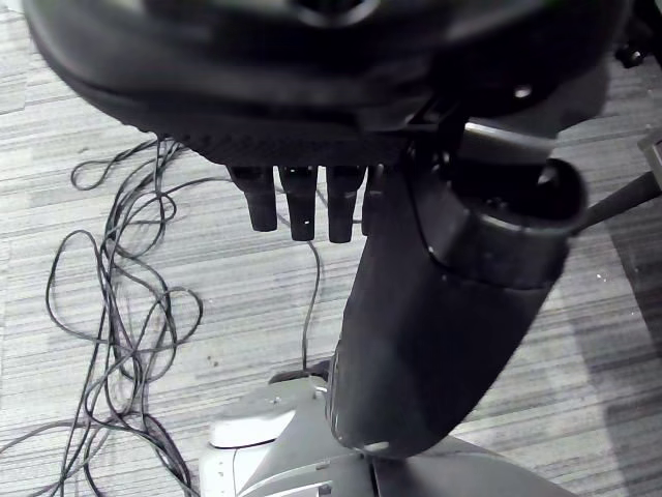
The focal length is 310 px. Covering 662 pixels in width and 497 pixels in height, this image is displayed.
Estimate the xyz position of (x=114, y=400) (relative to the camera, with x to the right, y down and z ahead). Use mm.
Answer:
(-416, 246, 560)

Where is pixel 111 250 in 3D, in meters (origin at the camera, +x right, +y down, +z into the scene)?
(-0.476, -0.027, 0.632)

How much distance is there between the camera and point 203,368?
581mm

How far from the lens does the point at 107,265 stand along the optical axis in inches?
24.50

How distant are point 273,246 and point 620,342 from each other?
738 millimetres

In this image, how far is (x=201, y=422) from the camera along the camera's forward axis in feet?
1.83

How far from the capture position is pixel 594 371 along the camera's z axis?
615mm

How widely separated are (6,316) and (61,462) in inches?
11.81

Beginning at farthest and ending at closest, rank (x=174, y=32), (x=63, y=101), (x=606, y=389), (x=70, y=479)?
(x=63, y=101) > (x=606, y=389) > (x=70, y=479) > (x=174, y=32)

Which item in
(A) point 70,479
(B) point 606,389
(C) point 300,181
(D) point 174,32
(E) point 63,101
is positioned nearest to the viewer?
(D) point 174,32

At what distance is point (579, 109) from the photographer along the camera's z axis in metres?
0.05

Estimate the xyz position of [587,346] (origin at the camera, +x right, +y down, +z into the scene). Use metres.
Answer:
(0.489, 0.168, 0.627)

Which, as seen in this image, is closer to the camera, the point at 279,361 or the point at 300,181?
the point at 300,181

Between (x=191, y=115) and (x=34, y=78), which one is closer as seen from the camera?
(x=191, y=115)

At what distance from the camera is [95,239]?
64.1 cm

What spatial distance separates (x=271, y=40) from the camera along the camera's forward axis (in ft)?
0.12

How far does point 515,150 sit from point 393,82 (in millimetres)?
20

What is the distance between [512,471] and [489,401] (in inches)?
20.19

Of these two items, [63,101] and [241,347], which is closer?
[241,347]

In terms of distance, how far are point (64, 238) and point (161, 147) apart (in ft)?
0.90

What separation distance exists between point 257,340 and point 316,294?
0.14 metres

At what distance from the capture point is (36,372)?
567 millimetres

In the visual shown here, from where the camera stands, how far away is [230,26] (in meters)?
0.04
